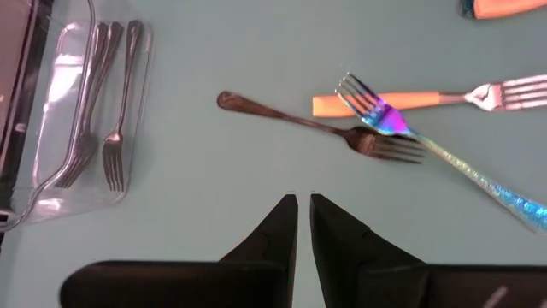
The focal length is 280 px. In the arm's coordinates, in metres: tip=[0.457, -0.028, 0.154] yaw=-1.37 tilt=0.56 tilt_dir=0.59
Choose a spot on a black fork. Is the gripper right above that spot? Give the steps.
Black fork: at (316, 124)
Going straight down, the gripper lands at: (326, 204)
Gap right in the picture ~ -0.006 m
Gap up in the picture ~ 0.077 m
Picture right, in the arm's axes = (cos(yaw), sin(yaw)) = (cos(-1.37), sin(-1.37)) = (0.199, -0.980)
Picture up, in the arm's axes = (-sin(yaw), cos(yaw)) = (0.980, 0.199)
Move = gap right * picture right + gap up * picture up = -0.006 * (0.199, -0.980) + 0.077 * (0.980, 0.199) = (0.074, 0.021) m
Goal = tip + move = (0.457, -0.028) + (0.074, 0.021) = (0.531, -0.007) m
Distance to move = sqrt(0.074**2 + 0.021**2) = 0.077 m
Lined up (within 0.02 m)? 0.077 >= 0.02, so no
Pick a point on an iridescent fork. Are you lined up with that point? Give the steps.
Iridescent fork: at (444, 154)
Going straight down, the gripper lands at: (326, 204)
Gap right in the picture ~ 0.103 m
Gap up in the picture ~ 0.042 m
Picture right, in the arm's axes = (cos(yaw), sin(yaw)) = (cos(-1.37), sin(-1.37)) = (0.199, -0.980)
Picture up, in the arm's axes = (-sin(yaw), cos(yaw)) = (0.980, 0.199)
Move = gap right * picture right + gap up * picture up = 0.103 * (0.199, -0.980) + 0.042 * (0.980, 0.199) = (0.062, -0.093) m
Goal = tip + move = (0.457, -0.028) + (0.062, -0.093) = (0.519, -0.121) m
Distance to move = sqrt(0.062**2 + (-0.093)**2) = 0.112 m
Lined up (within 0.02 m)? 0.112 >= 0.02, so no
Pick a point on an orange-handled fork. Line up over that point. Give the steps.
Orange-handled fork: at (410, 99)
Going straight down, the gripper lands at: (326, 204)
Gap right in the picture ~ 0.078 m
Gap up in the picture ~ 0.090 m
Picture right, in the arm's axes = (cos(yaw), sin(yaw)) = (cos(-1.37), sin(-1.37)) = (0.199, -0.980)
Picture up, in the arm's axes = (-sin(yaw), cos(yaw)) = (0.980, 0.199)
Move = gap right * picture right + gap up * picture up = 0.078 * (0.199, -0.980) + 0.090 * (0.980, 0.199) = (0.104, -0.059) m
Goal = tip + move = (0.457, -0.028) + (0.104, -0.059) = (0.561, -0.087) m
Distance to move = sqrt(0.104**2 + (-0.059)**2) = 0.120 m
Lined up before moving (within 0.02 m)? 0.120 >= 0.02, so no
